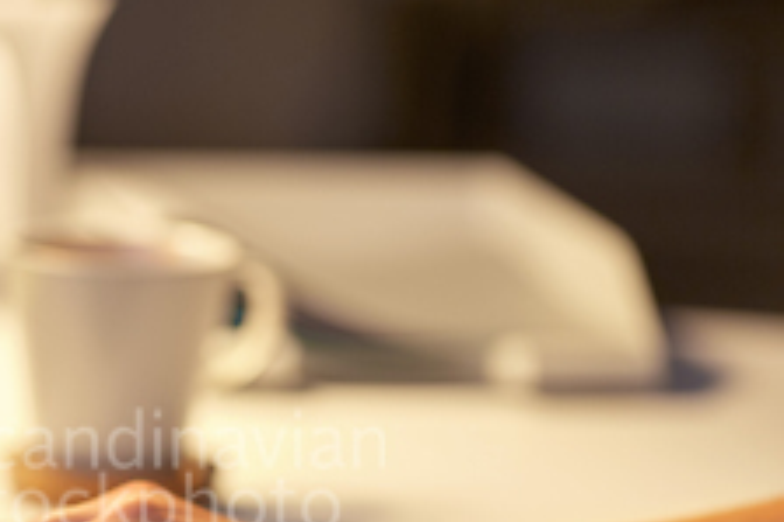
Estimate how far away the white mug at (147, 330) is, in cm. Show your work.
Endpoints: (22, 330), (284, 330)
Real span ≈ 8.1 cm
Span in pixels = 284 − 22 = 262 px
Focal length ≈ 5290 px
Depth = focal length × real span / span in pixels = 5290 × 8.1 / 262 = 163.5 cm
